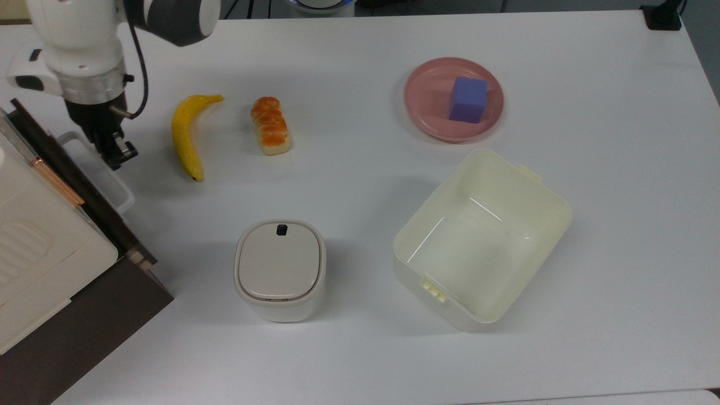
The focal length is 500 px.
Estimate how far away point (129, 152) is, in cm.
70.5
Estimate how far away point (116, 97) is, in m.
0.653
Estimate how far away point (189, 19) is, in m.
0.589
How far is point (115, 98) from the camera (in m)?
0.651
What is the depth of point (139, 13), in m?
0.590
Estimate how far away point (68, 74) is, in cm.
58.1
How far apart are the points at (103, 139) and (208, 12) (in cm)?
25.4
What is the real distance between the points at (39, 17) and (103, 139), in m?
0.216
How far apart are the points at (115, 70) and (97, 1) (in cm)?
9.7
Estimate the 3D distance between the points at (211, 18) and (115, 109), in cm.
18.0
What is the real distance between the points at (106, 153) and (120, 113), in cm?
9.5
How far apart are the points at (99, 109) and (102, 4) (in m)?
0.153
